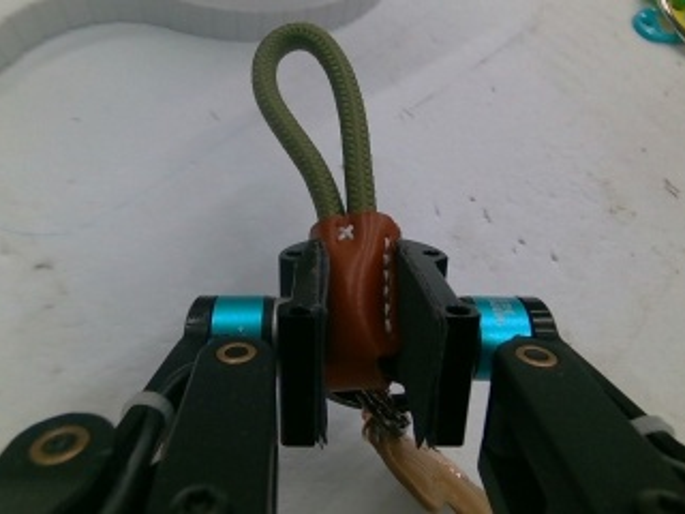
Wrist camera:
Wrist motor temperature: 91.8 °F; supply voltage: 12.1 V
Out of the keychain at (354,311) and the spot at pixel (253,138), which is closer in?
keychain at (354,311)
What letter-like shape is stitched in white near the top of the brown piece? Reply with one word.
X
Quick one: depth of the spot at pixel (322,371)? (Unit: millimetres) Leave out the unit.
79
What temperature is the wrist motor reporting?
The wrist motor is reporting 91.8 °F.
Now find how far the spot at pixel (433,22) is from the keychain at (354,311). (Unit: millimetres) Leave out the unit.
192
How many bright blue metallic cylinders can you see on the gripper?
There are two bright blue metallic cylinders on the gripper.
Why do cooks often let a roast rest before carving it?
To help it keep its juices
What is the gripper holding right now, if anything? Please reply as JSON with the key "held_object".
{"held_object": "keychain with a brown leather-like sleeve and a green cord loop"}
